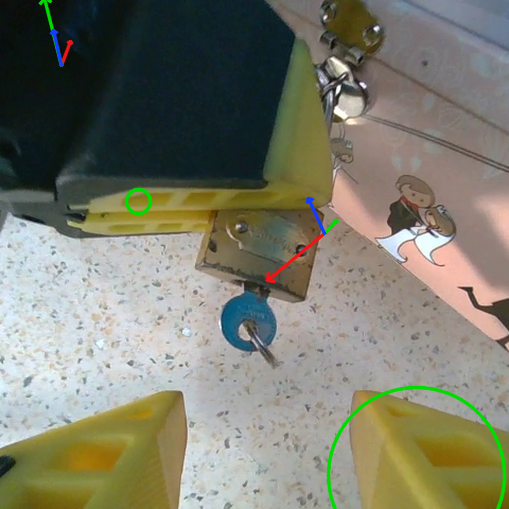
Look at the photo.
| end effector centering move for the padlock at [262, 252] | left: 0.1 cm, then up: 2.8 cm |
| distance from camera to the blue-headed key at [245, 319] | 10.7 cm |
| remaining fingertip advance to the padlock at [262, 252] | 2.5 cm |
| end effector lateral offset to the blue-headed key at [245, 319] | left: 0.6 cm |
